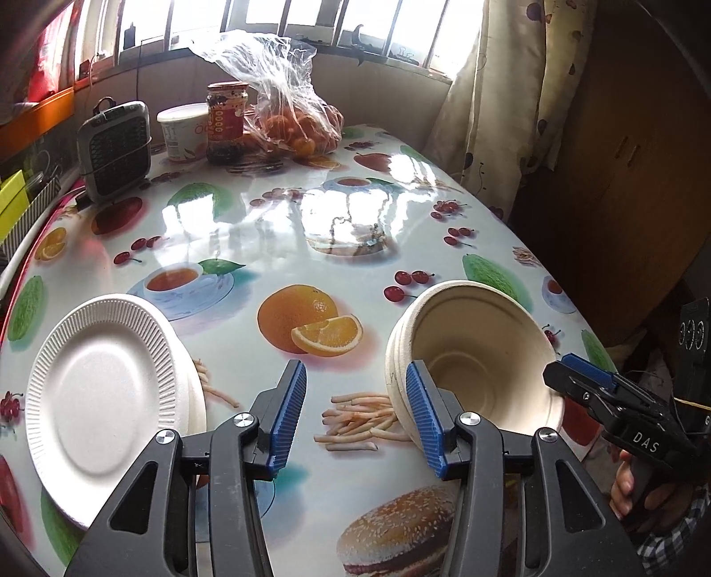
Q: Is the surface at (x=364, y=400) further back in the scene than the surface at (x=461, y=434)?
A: Yes.
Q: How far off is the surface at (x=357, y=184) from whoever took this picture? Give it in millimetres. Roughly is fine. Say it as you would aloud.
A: Three hundred eighty-two millimetres.
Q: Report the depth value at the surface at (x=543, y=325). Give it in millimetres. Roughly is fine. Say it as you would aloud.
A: Two hundred sixty-four millimetres.
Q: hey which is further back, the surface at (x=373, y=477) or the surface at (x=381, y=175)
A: The surface at (x=381, y=175).
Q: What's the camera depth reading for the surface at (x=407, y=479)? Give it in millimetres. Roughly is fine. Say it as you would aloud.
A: One hundred forty-seven millimetres.
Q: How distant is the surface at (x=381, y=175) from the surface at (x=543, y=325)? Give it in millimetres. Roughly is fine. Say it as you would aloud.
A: Three hundred thirty-four millimetres.
